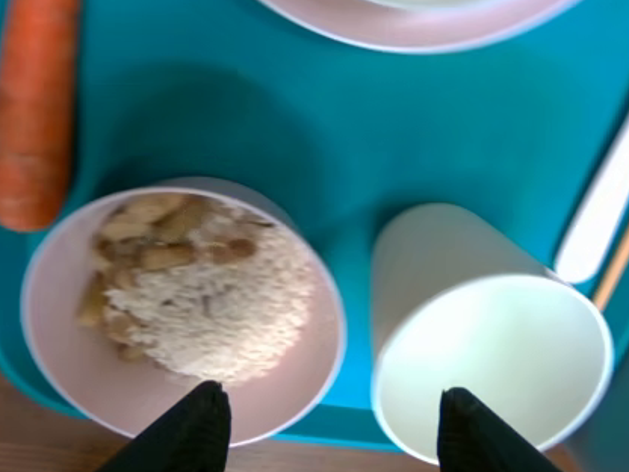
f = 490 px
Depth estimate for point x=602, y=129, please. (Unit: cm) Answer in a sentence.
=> In this image, the depth of point x=602, y=129 is roughly 20.3 cm.
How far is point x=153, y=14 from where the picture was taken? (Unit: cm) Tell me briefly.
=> The distance from the camera to point x=153, y=14 is 18.4 cm.
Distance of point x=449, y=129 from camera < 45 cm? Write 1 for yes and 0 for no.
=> 1
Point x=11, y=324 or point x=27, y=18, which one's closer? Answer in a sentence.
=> In this photo, of point x=27, y=18 and point x=11, y=324, the one closer to the camera is point x=27, y=18.
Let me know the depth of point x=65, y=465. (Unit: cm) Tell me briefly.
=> Point x=65, y=465 lies at roughly 28.8 cm from the camera.
